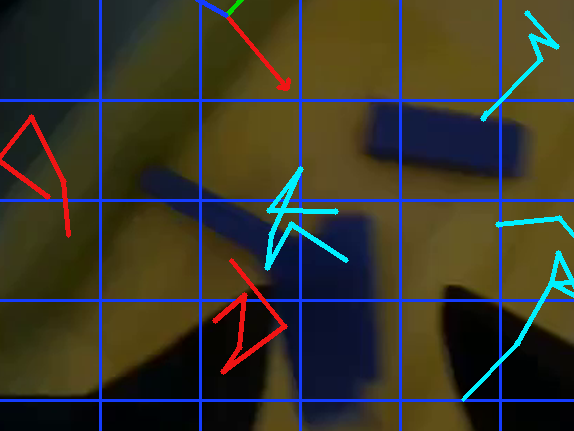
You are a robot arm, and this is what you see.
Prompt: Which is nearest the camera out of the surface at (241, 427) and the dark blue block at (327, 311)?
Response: the surface at (241, 427)

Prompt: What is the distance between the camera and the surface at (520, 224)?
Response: approximately 210 millimeters

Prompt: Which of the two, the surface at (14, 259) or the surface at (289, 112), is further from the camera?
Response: the surface at (289, 112)

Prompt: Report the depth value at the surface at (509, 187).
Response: approximately 214 millimeters

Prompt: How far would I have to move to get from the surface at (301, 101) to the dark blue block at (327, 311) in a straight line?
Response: approximately 108 millimeters

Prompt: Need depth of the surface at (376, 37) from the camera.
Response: approximately 233 millimeters

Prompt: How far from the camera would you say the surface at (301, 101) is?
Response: approximately 233 millimeters

